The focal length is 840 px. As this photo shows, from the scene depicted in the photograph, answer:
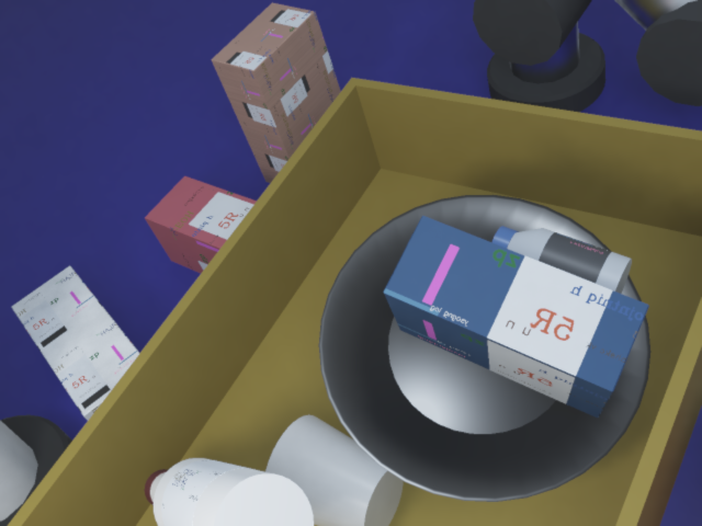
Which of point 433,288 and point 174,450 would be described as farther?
point 174,450

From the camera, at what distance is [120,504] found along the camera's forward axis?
697mm

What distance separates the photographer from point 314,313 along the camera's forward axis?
0.82m

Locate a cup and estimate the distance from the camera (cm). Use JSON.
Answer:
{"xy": [336, 476], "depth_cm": 62.2}

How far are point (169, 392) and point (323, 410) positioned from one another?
0.445ft

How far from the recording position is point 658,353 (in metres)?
0.70

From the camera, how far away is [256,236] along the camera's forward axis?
768 millimetres

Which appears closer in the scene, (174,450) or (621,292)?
(621,292)

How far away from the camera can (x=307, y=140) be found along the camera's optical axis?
2.668 ft

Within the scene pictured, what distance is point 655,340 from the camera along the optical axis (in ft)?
2.34

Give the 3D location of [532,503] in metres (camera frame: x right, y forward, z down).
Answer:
(0.140, 0.648, 0.186)

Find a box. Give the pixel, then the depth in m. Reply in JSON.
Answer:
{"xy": [77, 339], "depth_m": 0.785}

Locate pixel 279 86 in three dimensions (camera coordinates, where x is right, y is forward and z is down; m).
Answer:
(-0.073, 0.851, -0.179)

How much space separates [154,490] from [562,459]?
308mm

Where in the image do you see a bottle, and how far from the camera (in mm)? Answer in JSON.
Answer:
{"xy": [225, 496], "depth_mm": 464}

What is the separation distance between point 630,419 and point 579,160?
0.26 m

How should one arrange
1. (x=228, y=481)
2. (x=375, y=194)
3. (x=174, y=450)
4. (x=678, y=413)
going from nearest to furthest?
(x=228, y=481)
(x=678, y=413)
(x=174, y=450)
(x=375, y=194)

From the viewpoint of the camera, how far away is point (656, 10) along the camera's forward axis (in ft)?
2.54

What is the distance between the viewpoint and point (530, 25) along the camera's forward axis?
0.84 metres

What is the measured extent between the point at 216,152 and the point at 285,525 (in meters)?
0.64
